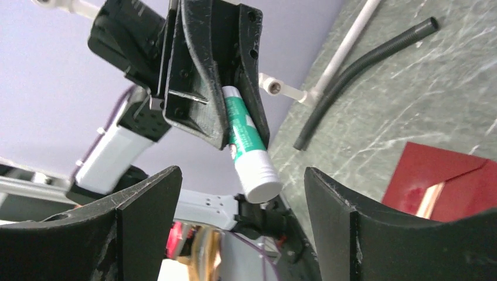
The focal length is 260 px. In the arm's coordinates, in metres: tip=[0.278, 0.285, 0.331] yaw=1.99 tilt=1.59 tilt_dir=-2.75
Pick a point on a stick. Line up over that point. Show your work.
Stick: at (248, 143)
Going straight down, the gripper lands: right of the picture
Gap right in the picture ≈ 0.018 m (measured parallel to the ground, though from here the point appears left of the landing spot)
Gap up in the picture ≈ 0.006 m
Picture right, in the arm's axes = (cos(yaw), sin(yaw)) = (cos(1.99), sin(1.99)) = (-0.407, 0.913)
Picture up, in the arm's axes = (-sin(yaw), cos(yaw)) = (-0.913, -0.407)
Move = gap right · picture right + gap up · picture up = 0.018 · (-0.407, 0.913) + 0.006 · (-0.913, -0.407) = (-0.013, 0.014) m
Target = tip + move = (0.278, 0.285) + (-0.013, 0.014) = (0.265, 0.299) m
Length of the move = √((-0.013)² + 0.014²) = 0.019 m
Lined up before moving (within 0.02 m)? 0.019 < 0.02, so yes
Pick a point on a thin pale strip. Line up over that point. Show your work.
Thin pale strip: at (435, 199)
Going straight down, the gripper lands: right of the picture
Gap right in the picture ≈ -0.042 m
Gap up in the picture ≈ 0.085 m
Picture right, in the arm's axes = (cos(yaw), sin(yaw)) = (cos(1.99), sin(1.99)) = (-0.407, 0.913)
Picture up, in the arm's axes = (-sin(yaw), cos(yaw)) = (-0.913, -0.407)
Move = gap right · picture right + gap up · picture up = -0.042 · (-0.407, 0.913) + 0.085 · (-0.913, -0.407) = (-0.061, -0.073) m
Target = tip + move = (0.278, 0.285) + (-0.061, -0.073) = (0.217, 0.212) m
Length of the move = √((-0.061)² + (-0.073)²) = 0.095 m
Lined up before moving (within 0.02 m)? 0.095 ≥ 0.02, so no
